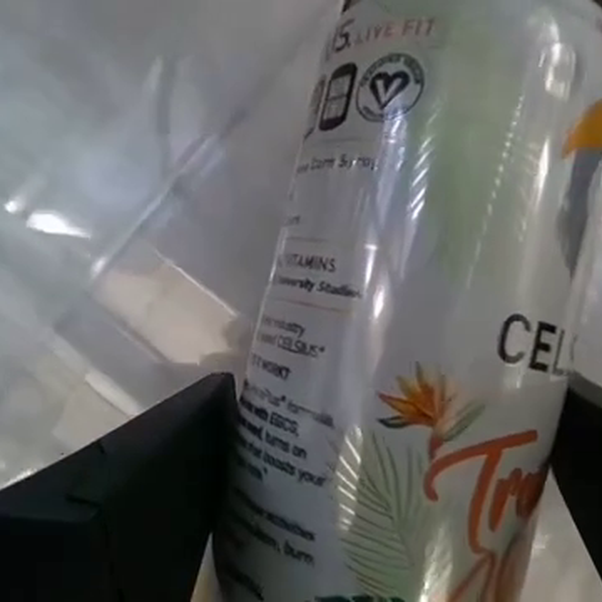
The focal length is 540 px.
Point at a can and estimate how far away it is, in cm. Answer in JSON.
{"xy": [410, 358], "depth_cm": 7.8}
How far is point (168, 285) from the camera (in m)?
0.11
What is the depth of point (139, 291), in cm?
11.0
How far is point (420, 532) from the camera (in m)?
0.08
